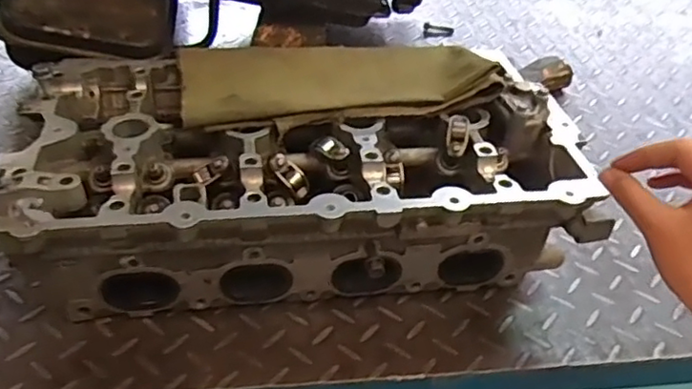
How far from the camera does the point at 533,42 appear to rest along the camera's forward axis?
3.051ft

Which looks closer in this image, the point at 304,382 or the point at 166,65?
the point at 304,382

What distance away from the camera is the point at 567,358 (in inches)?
19.61

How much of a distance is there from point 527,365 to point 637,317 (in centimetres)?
12.2

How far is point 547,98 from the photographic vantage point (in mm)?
534

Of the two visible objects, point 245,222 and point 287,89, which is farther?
point 287,89

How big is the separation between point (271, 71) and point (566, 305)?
334 mm

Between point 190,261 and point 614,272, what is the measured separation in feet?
1.289

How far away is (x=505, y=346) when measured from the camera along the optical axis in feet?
1.649

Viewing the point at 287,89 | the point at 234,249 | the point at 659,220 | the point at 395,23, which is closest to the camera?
the point at 659,220

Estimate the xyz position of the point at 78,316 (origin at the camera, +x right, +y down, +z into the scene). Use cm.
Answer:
(-21.5, 9.8, 47.5)

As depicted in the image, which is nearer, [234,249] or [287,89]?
[234,249]

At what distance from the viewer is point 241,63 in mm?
555

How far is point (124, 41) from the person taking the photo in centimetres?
71.7

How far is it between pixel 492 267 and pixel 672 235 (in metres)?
0.163

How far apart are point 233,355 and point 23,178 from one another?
0.201 metres

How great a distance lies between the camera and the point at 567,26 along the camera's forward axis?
985mm

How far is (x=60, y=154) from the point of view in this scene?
465mm

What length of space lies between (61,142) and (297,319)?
23.7 centimetres

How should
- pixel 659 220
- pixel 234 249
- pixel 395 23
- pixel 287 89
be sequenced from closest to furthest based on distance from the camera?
pixel 659 220, pixel 234 249, pixel 287 89, pixel 395 23

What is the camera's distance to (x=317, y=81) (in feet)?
1.724

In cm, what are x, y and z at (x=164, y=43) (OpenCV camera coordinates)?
(-22.7, -18.9, 75.7)

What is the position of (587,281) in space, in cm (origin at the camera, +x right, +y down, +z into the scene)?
(22.5, 8.2, 56.9)
